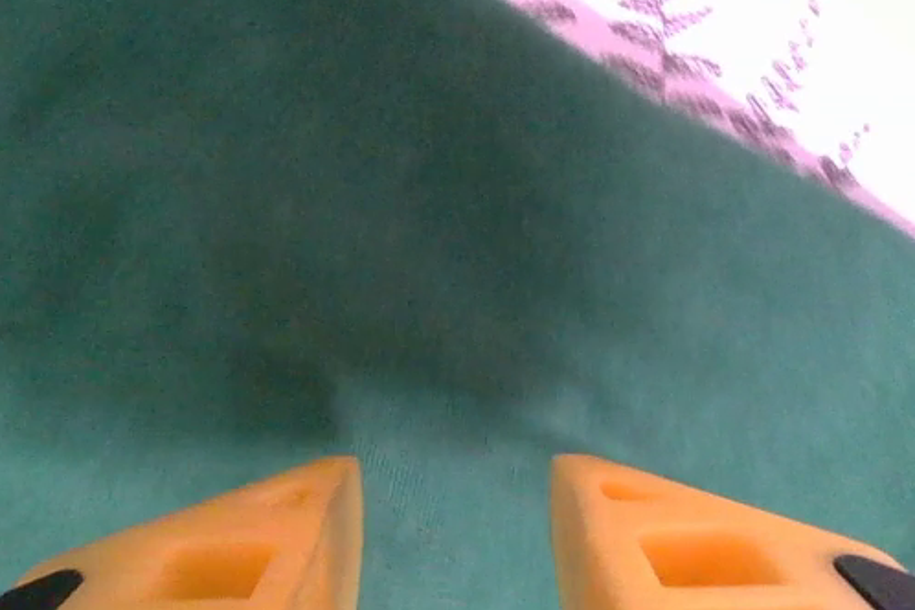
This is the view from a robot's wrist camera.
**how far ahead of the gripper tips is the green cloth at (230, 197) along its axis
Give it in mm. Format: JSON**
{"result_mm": 22}

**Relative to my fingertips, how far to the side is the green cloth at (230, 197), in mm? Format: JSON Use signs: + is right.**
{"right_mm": -32}

